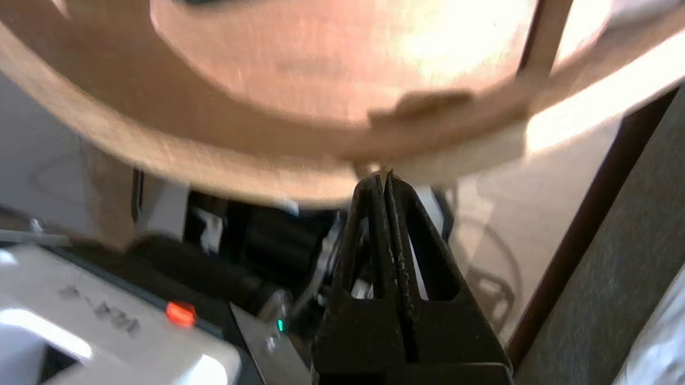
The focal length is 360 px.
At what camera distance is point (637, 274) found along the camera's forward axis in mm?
434

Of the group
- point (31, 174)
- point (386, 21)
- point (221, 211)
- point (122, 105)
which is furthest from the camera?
point (31, 174)

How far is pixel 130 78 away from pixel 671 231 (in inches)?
21.36

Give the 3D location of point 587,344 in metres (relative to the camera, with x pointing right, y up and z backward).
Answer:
(0.342, -0.212, -0.494)

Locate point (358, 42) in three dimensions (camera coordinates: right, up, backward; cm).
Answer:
(1.0, 9.4, -22.5)

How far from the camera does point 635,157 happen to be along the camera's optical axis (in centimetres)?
61.8

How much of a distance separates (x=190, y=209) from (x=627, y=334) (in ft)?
2.097

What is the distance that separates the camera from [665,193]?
0.435 meters

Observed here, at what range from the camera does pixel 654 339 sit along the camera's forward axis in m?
0.386

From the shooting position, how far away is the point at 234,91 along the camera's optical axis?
257 mm

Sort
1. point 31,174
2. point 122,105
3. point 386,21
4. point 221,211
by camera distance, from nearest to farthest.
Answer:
point 122,105 → point 386,21 → point 221,211 → point 31,174

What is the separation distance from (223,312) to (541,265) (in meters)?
0.656

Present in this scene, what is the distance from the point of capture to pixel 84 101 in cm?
17.5

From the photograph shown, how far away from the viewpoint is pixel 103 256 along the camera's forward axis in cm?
29.9

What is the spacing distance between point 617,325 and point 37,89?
1.968 feet

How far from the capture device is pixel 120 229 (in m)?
1.029

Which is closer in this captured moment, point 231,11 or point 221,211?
point 231,11

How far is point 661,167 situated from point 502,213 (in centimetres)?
27.7

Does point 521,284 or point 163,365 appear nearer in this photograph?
point 163,365

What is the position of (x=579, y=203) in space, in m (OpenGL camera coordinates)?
(0.443, -0.021, -0.666)

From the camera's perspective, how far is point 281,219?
1.965 feet

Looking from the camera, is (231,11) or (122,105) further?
(231,11)

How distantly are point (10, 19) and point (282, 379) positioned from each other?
259mm
